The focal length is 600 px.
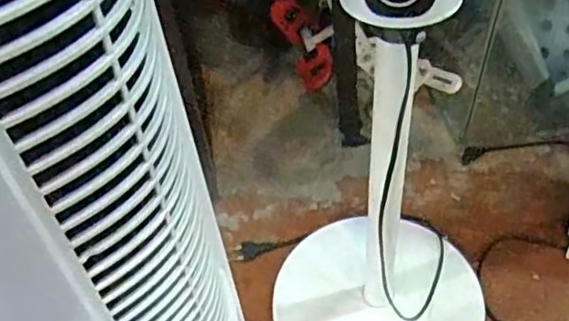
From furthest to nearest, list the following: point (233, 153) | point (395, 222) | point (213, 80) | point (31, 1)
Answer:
point (213, 80) → point (233, 153) → point (395, 222) → point (31, 1)

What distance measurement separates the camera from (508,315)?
0.815m

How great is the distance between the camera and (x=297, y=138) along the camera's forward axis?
1094 mm

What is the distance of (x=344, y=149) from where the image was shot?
107.0cm

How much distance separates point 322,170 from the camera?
1.040m

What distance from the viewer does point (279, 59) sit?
1230mm

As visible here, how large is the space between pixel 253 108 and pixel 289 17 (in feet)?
0.605

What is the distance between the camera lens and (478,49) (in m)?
1.069

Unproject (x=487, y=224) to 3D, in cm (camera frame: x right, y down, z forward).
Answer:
(32.4, 10.2, 94.2)

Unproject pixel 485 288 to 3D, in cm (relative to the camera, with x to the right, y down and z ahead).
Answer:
(29.0, 18.4, 84.7)

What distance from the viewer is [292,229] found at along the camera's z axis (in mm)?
965

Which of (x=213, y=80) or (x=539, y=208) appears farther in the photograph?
(x=213, y=80)

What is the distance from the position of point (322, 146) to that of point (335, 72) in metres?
0.135

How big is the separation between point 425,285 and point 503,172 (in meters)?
0.290

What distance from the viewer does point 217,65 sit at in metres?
1.214

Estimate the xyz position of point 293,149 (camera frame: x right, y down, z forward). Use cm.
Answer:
(1.7, -2.0, 107.4)

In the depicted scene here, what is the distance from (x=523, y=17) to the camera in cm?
101.4

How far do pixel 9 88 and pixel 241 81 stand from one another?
3.487 feet

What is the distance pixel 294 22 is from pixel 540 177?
507 mm

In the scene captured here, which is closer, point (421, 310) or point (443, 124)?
point (421, 310)

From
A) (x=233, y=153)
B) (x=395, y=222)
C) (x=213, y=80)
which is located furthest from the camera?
(x=213, y=80)

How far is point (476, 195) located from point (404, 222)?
180 mm

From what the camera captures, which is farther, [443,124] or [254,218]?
[443,124]
